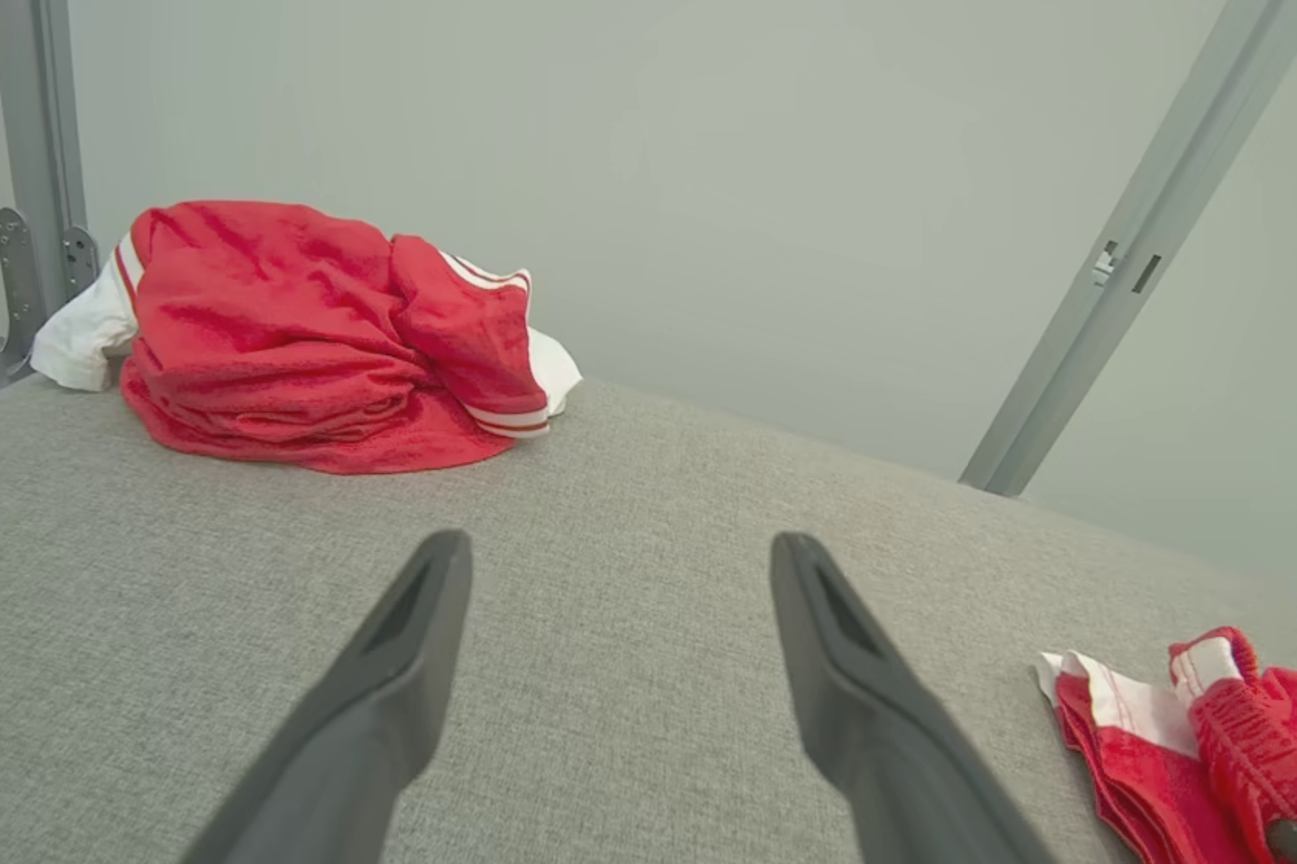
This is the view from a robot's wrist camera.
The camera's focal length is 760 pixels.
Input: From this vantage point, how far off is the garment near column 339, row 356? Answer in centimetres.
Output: 30.5 cm.
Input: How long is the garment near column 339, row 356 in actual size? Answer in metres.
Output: 0.243 m.
